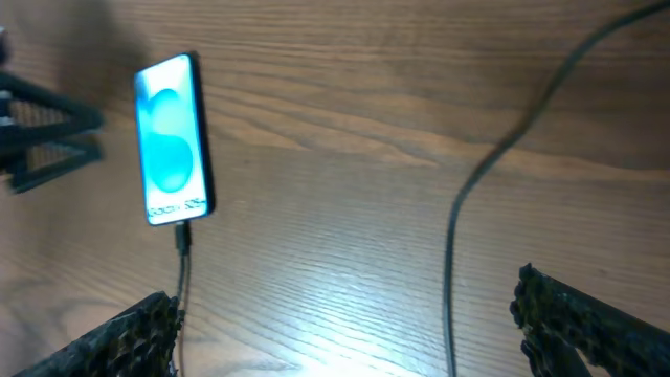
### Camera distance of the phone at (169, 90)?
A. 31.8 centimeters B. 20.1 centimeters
A

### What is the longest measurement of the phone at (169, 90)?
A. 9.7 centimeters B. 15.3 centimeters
B

